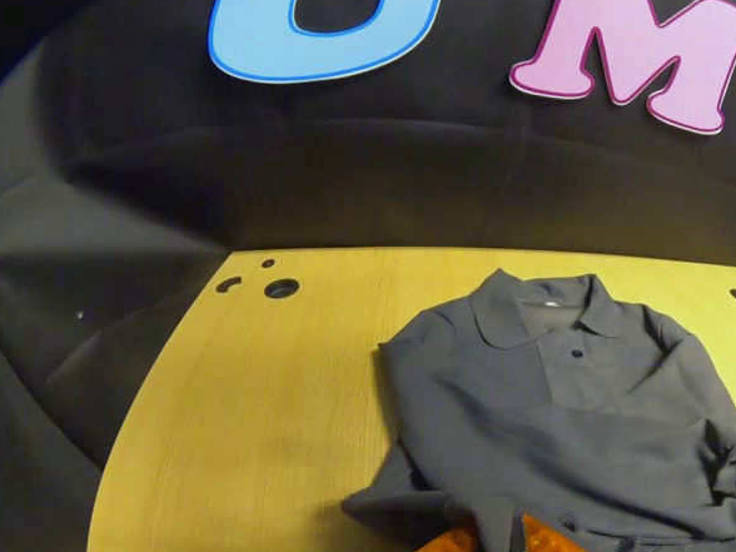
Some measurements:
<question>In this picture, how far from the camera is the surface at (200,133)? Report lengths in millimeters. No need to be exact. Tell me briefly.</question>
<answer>Maybe 509 millimeters.</answer>
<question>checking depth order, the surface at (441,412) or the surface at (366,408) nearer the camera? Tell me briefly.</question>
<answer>Closer: the surface at (441,412)</answer>
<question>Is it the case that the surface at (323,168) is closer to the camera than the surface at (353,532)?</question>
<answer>No</answer>
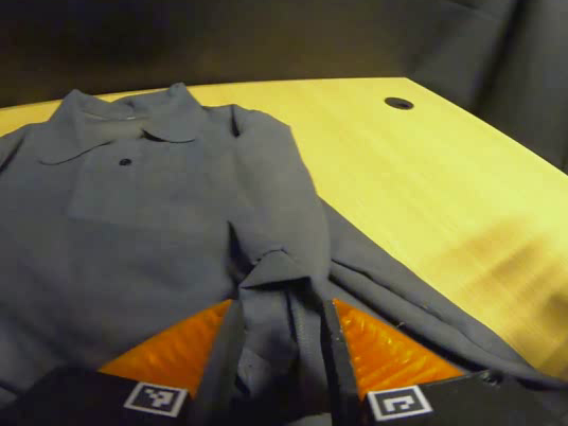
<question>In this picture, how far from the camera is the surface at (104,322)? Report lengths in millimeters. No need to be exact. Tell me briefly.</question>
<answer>Maybe 183 millimeters.</answer>
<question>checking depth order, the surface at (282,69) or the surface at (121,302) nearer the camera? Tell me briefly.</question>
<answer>Closer: the surface at (121,302)</answer>
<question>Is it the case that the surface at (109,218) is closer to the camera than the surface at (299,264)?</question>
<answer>No</answer>
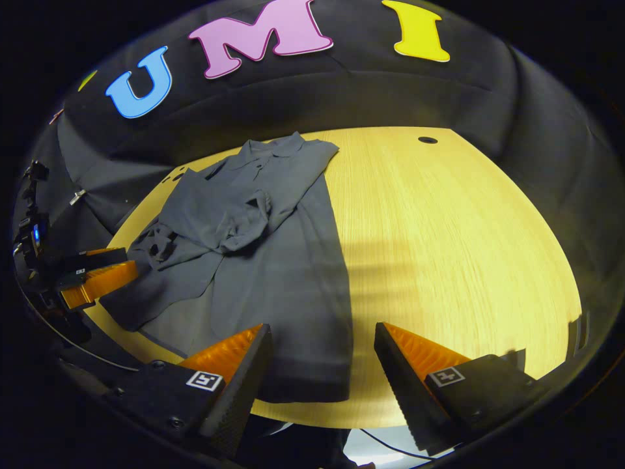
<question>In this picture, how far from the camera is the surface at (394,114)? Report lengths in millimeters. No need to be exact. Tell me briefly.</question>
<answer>Maybe 506 millimeters.</answer>
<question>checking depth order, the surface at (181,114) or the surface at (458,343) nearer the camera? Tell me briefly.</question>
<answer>Closer: the surface at (458,343)</answer>
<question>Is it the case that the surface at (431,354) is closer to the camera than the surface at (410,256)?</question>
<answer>Yes</answer>
